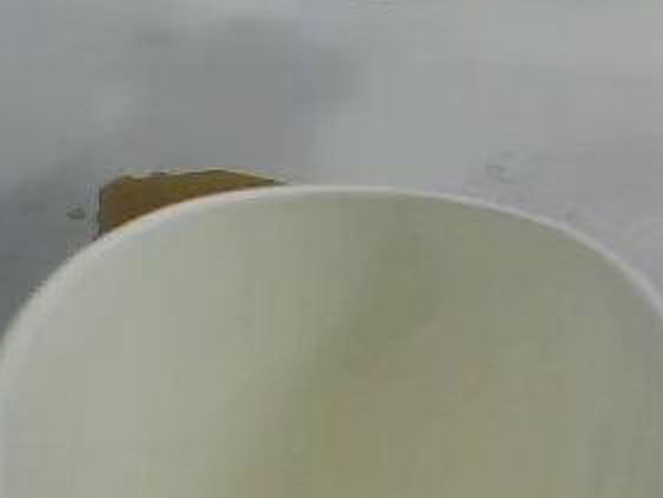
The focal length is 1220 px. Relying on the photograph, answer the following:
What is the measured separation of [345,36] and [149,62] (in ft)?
0.18

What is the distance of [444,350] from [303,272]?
0.02m

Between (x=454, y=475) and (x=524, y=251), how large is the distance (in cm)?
2.7

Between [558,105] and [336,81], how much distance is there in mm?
59

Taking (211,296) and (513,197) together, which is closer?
(211,296)

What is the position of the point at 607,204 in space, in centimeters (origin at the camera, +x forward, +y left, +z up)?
(29.3, -6.7, 1.1)

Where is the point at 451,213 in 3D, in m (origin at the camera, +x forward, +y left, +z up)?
(0.129, -0.013, 0.004)

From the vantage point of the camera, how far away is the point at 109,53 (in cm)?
32.0

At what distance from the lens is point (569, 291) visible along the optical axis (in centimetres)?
12.9

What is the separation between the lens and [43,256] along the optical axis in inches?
10.35

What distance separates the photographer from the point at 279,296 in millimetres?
130

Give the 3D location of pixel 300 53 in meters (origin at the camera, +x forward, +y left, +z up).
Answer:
(0.327, 0.008, 0.053)

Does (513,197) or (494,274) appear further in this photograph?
(513,197)

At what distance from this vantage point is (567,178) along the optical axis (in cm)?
29.9

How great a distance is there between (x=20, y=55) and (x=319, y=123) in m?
0.08

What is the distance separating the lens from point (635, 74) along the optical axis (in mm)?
333

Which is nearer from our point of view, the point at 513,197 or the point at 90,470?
the point at 90,470

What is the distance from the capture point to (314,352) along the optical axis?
0.438 feet

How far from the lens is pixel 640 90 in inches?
12.91

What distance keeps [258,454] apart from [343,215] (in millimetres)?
29

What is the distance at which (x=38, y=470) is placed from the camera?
4.09 inches
